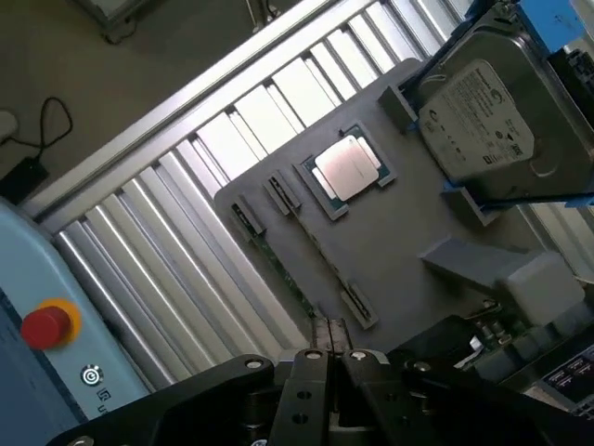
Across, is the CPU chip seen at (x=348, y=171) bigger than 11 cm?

No.

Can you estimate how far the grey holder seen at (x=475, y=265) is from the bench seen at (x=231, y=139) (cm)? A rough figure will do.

21

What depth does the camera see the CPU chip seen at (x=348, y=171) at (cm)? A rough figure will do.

29

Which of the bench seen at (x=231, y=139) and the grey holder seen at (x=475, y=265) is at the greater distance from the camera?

bench

